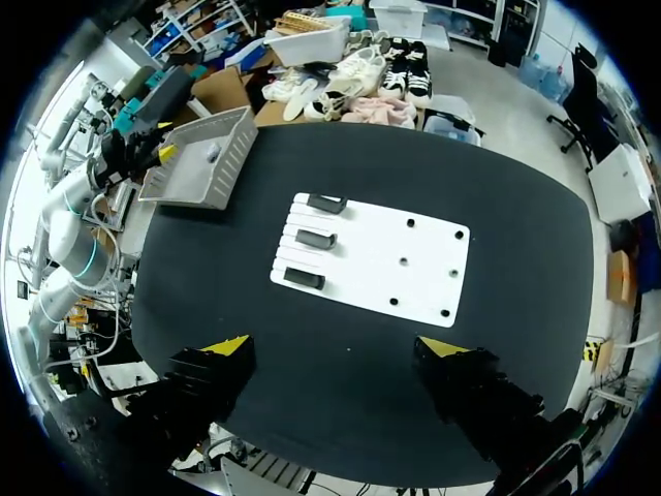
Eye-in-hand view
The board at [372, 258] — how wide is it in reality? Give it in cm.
In reality, the board at [372, 258] is 16.0 cm wide.
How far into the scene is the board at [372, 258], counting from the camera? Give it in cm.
In this image, the depth of the board at [372, 258] is roughly 32.3 cm.
